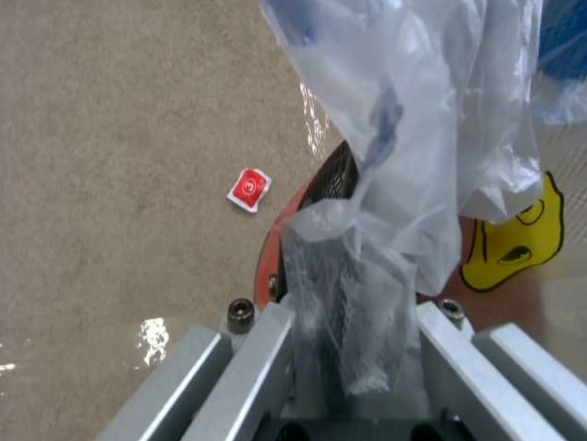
Prompt: Which lies at a shorter distance from the camera: point (229,144) or point (116,356)?
Response: point (116,356)

Prompt: I'm wondering how far point (116,356) is from point (36,86). In cm, please.
Response: around 31.6 cm

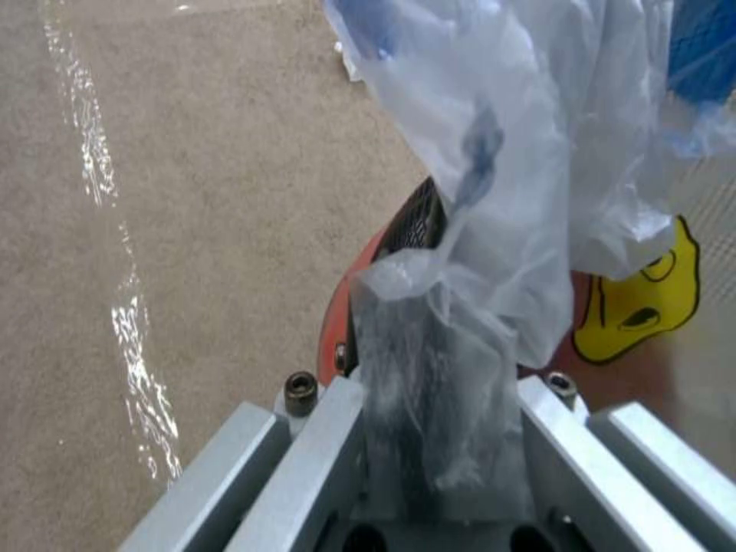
Prompt: Which lies at a shorter distance from the camera: point (351,236) or point (331,67)?
Response: point (351,236)

Prompt: I'm wondering how far point (291,78) is from point (33,475). In cm, please.
Response: around 52.3 cm

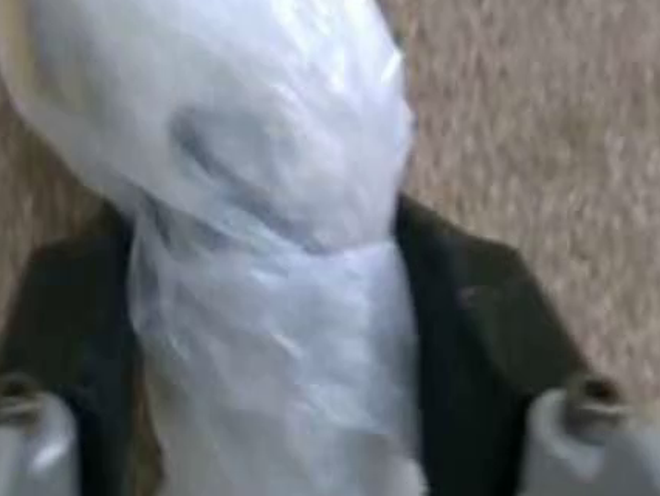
Prompt: I'm wondering how far point (158,158) is from point (508,37). In cm, please.
Response: around 8.7 cm

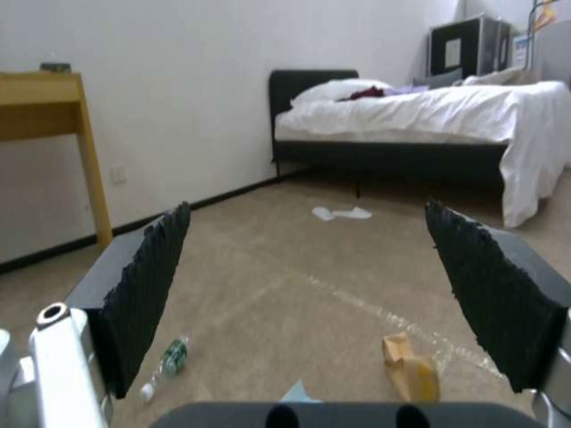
Prompt: I'm wondering how far point (444,98) is from point (186,142). In cm, please.
Response: around 185.2 cm

